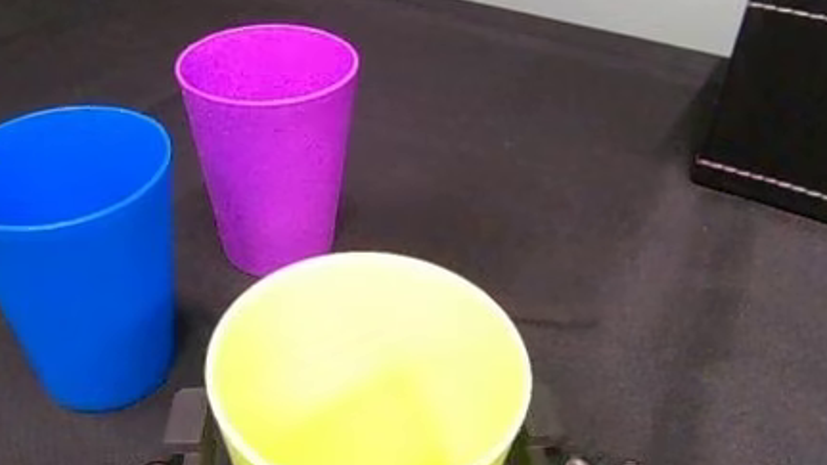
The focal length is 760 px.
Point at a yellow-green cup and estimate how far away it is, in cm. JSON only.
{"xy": [370, 374], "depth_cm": 17.9}
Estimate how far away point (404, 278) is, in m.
0.17
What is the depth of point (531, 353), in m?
0.26
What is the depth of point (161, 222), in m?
0.21
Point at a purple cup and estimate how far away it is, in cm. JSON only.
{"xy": [290, 115], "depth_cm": 24.0}
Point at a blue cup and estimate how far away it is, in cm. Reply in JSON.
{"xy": [60, 201], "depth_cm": 24.9}
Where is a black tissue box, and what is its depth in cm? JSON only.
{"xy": [812, 134], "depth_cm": 29.8}
